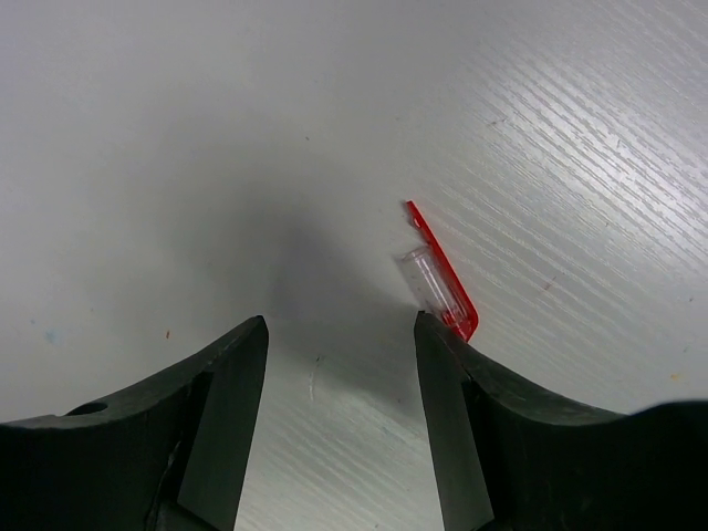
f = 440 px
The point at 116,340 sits 0.164 m from the camera.
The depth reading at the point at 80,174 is 0.151 m.
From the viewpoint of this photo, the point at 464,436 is 0.085 m away.
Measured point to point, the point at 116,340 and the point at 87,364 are 0.017 m apart.
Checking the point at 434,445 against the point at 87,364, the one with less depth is the point at 434,445.
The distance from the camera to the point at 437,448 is 0.115 m.
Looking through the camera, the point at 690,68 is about 0.123 m away.
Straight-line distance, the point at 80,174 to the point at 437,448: 0.147 m.
